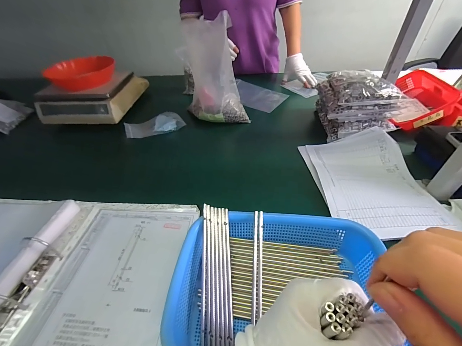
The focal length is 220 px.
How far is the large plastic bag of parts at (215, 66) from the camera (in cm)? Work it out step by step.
Edges: (200, 19), (220, 122)
Physical size ≈ 33.3 cm
Size in pixels = sqrt((220 - 200)^2 + (122 - 19)^2) = 105 px
Depth = focal length * physical size / size in pixels = 220 * 33.3 / 105 = 69.8 cm
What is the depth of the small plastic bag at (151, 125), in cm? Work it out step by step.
Edges: (125, 133), (182, 118)
Physical size ≈ 19.1 cm
Size in pixels = sqrt((182 - 125)^2 + (133 - 118)^2) = 59 px
Depth = focal length * physical size / size in pixels = 220 * 19.1 / 59 = 71.2 cm
